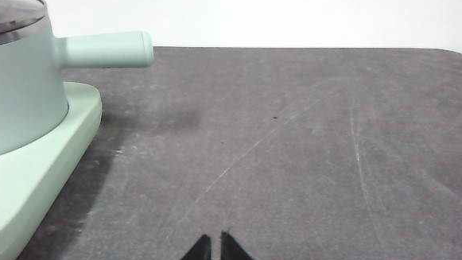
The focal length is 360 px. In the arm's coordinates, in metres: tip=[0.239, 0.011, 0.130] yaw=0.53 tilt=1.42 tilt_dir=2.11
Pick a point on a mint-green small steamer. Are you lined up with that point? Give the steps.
Mint-green small steamer: at (1, 91)
Where the gripper would land if it went straight down: below the image
Error right in the image ≈ -0.152 m
Error up in the image ≈ 0.155 m
Image right, in the arm's axes = (cos(yaw), sin(yaw)) = (cos(0.53), sin(0.53)) = (0.863, 0.506)
Image up, in the arm's axes = (-sin(yaw), cos(yaw)) = (-0.506, 0.863)
Move = error right × image right + error up × image up = -0.152 × (0.863, 0.506) + 0.155 × (-0.506, 0.863) = (-0.210, 0.057) m
Goal = tip + move = (0.239, 0.011) + (-0.210, 0.057) = (0.029, 0.068) m
Distance to move = √((-0.210)² + 0.057²) = 0.218 m
Lined up (within 0.02 m)? 0.218 ≥ 0.02, so no
